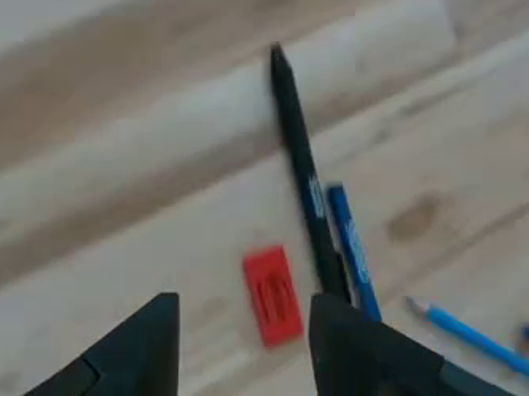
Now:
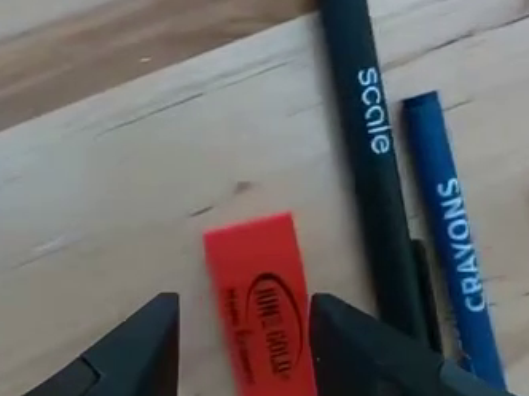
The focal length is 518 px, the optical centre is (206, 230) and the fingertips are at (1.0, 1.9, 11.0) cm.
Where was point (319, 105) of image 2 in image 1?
[290, 194]
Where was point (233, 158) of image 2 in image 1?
[253, 220]
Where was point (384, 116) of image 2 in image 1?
[320, 198]
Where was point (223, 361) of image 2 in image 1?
[252, 314]
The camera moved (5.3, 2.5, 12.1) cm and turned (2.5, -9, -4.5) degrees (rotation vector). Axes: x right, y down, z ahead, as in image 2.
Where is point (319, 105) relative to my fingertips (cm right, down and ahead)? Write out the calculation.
Match in image 1: (290, 194)
Lens distortion: small
With the camera's turn undone = (290, 194) rotated by (-2.5, 9, 4.5) degrees = (378, 226)
Shift in y = 226 − 105 = 121 px
Pixels from centre = 226 − 230 = -4 px
Depth = (focal length × move down − pixels from centre × move ahead) / shift = (518 × 2.5 − (-4) × 12.1) / 121 = (1295 − (-48.4)) / 121 = 1343.4 / 121 = 11.1 cm
Right of the camera = (x − centre x) × depth / focal length = (319 − 206) × 11.1 / 518 = 2.4 cm
Down from the camera = (y − centre y) × depth / focal length = (105 − 230) × 11.1 / 518 = -2.7 cm
Offset = (right, down, depth) − fingertips = (2.4, -2.7, 11.1) − (1.0, 1.9, 11.0) = (1.4, -4.6, 0.1) cm
If I closed now, would that point be between the fingertips? no
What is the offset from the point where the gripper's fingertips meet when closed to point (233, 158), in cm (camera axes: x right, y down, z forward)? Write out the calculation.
Match in image 1: (253, 220)
Lens distortion: small
With the camera's turn undone = (253, 220) rotated by (-2.5, 9, 4.5) degrees = (337, 250)
Shift in x = 337 − 233 = 104 px
Pixels from centre = 337 − 206 = 131 px
Depth = (focal length × move right − pixels from centre × move ahead) / shift = (518 × 5.3 − 131 × 12.1) / 104 = (2745.4 − 1585.1) / 104 = 1160.3 / 104 = 11.2 cm
Right of the camera = (x − centre x) × depth / focal length = (233 − 206) × 11.2 / 518 = 0.6 cm
Down from the camera = (y − centre y) × depth / focal length = (158 − 230) × 11.2 / 518 = -1.6 cm
Offset = (right, down, depth) − fingertips = (0.6, -1.6, 11.2) − (1.0, 1.9, 11.0) = (-0.4, -3.5, 0.2) cm
If I closed now, would that point be between the fingertips? no
